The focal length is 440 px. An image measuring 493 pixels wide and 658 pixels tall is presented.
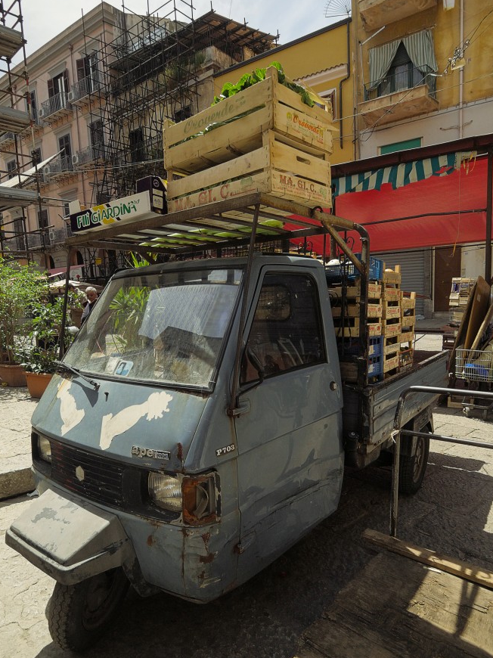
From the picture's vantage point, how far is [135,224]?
117 inches

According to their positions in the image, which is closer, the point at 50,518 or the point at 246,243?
the point at 50,518

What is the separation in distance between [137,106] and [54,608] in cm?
2716

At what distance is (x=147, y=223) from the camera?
2917 millimetres

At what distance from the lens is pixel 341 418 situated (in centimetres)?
324

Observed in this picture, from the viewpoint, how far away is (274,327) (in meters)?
2.84

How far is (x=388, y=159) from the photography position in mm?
7860

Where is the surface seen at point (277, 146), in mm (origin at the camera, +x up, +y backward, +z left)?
(1088, -2627, -181)

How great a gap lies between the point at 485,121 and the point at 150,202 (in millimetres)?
17101

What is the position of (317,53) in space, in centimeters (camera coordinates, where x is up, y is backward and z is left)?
(1146, -1840, -293)

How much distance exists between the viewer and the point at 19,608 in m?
2.78

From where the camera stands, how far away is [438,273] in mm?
19271

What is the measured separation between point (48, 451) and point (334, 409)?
6.39 ft

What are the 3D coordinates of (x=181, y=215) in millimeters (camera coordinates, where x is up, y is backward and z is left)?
(679, -2631, 390)

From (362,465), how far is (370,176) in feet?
21.0

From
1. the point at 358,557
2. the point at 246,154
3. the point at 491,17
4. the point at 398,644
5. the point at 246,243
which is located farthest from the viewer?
the point at 491,17

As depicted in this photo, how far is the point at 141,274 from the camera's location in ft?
10.8

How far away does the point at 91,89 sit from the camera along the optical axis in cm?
2661

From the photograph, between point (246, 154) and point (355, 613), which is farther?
point (246, 154)

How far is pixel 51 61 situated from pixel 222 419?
113 feet

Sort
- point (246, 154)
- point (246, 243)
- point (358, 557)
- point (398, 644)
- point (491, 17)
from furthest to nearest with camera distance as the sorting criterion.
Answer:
point (491, 17) > point (246, 243) > point (358, 557) > point (246, 154) > point (398, 644)

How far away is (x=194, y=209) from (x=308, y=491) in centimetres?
189

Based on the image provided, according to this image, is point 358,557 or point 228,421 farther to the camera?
point 358,557
